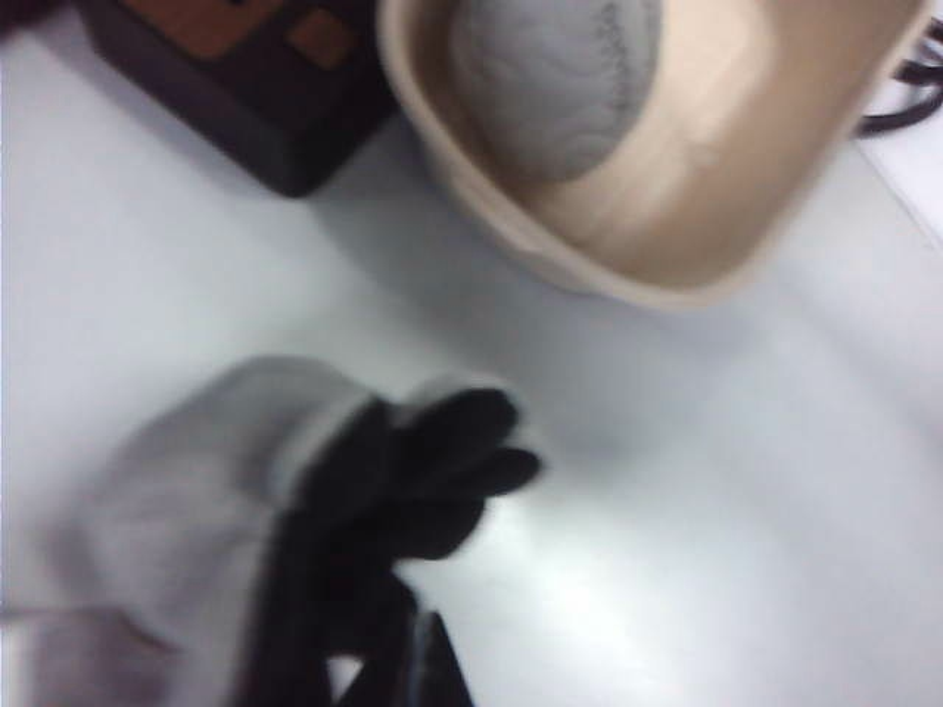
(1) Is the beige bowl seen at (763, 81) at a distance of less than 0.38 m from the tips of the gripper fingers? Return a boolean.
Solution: True
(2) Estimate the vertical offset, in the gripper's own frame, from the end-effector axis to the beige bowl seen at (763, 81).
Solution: 0.048 m up
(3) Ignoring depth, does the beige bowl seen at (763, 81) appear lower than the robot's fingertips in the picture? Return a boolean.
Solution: False
